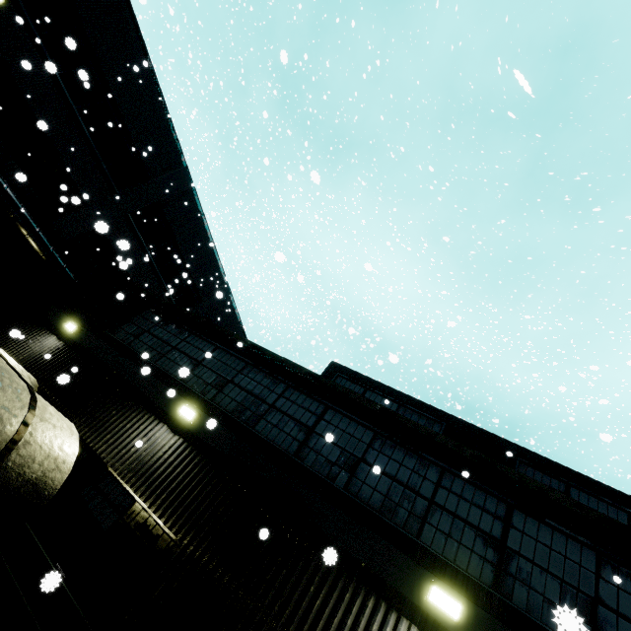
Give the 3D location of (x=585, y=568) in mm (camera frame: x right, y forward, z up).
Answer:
(4207, 4922, -3945)

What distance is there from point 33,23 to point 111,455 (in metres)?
15.5

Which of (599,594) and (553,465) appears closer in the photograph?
(599,594)

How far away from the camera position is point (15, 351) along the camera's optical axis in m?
9.86

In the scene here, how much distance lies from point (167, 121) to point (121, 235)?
20.5 ft

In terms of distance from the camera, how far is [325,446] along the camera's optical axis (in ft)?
22.2

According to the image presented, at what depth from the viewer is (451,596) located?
15.0 feet

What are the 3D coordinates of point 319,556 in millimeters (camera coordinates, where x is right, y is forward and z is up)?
(74, 5242, -4005)

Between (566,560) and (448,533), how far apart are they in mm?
1761

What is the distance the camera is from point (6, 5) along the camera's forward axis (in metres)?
10.7

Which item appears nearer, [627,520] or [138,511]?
[138,511]

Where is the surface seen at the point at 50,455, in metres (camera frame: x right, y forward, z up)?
(-3.96, 4.72, -2.10)

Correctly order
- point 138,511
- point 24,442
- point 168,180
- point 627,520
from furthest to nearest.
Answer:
point 168,180 → point 627,520 → point 138,511 → point 24,442

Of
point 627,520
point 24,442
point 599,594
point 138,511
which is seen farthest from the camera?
point 627,520

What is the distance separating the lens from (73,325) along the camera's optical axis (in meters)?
10.2

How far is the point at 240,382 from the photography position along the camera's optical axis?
8.29m

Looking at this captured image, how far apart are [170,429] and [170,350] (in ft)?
9.30

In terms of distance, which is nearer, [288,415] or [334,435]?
[334,435]

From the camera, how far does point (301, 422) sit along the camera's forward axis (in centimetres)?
725

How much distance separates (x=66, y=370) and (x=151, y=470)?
15.5 ft

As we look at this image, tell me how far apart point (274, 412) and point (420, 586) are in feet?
13.6

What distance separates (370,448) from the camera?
666 centimetres

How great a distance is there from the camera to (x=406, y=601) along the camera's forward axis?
473 cm
